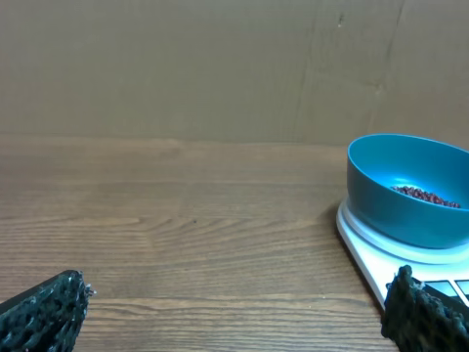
Where does the blue bowl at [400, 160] sit, left or right, with respect to the gripper? Answer in a sentence.
I'd say right.
fingertips to the white scale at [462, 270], forward component along the gripper's pointing direction only? A rough figure will do. Tell me briefly.
Still 175 millimetres.
Left of the end effector or right of it, where's the white scale? Tell me briefly.
right
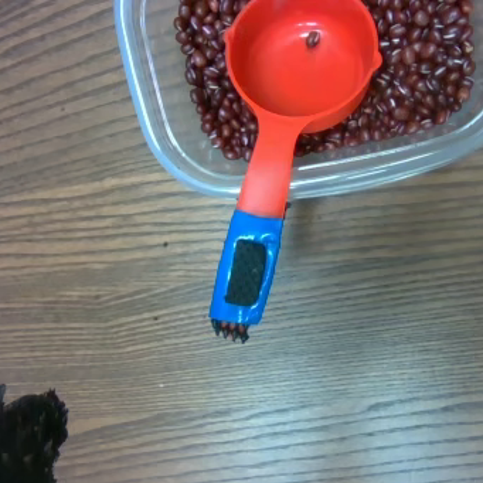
Where does the bowl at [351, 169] sit, left or right, with respect to the gripper? Answer in a sentence.
I'd say right.
fingertips to the bowl, forward component along the gripper's pointing direction only? A rough figure will do. Tell me briefly.
Still 117 millimetres.
